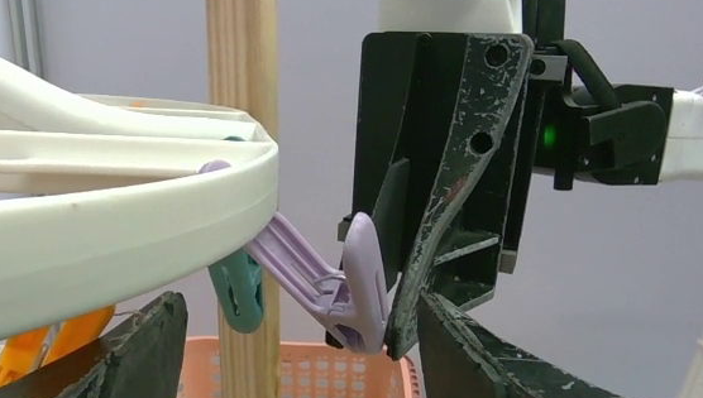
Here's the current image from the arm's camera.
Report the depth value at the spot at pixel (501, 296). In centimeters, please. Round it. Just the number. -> 78
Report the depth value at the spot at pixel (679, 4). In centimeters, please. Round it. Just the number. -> 69
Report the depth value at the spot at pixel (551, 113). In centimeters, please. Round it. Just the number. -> 31
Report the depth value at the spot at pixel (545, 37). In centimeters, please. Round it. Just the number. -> 30
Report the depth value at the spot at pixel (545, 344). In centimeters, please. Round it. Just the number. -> 80
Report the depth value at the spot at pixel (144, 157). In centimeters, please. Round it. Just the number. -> 15
